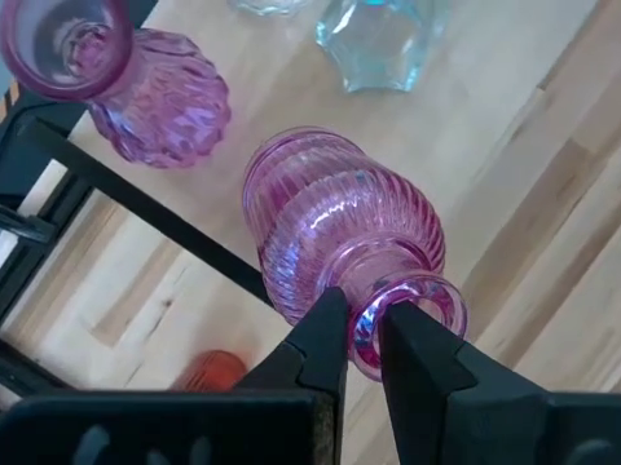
### Estimate how far the point at column 457, row 113 lies from the point at column 96, row 168 in the physical scene. (Unit: cm) Format: JSON
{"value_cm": 18.6}

### Estimate how far the point at column 606, row 380 lies from the point at column 8, row 293 in the physical scene. (Unit: cm) Format: JSON
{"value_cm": 54.7}

### Estimate how far the point at column 60, row 305 lies from the point at column 215, row 336 in the physical scene. (Unit: cm) Format: JSON
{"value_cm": 14.3}

### What depth does the camera see the point at column 8, row 293 at? (Unit: cm) Format: JSON
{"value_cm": 37.2}

### Of the point at column 457, row 113 and the point at column 373, row 297, which lies nearer to the camera? Format: JSON
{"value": "point at column 373, row 297"}

### the point at column 215, row 336 further from lens than the point at column 96, row 168
Format: JSON
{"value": true}

### what is distance of the point at column 606, row 380 to the camera
(Unit: cm) Format: JSON
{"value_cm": 37.7}

### Estimate the camera's range to the point at column 60, row 305. (Unit: cm) Format: JSON
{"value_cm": 38.7}

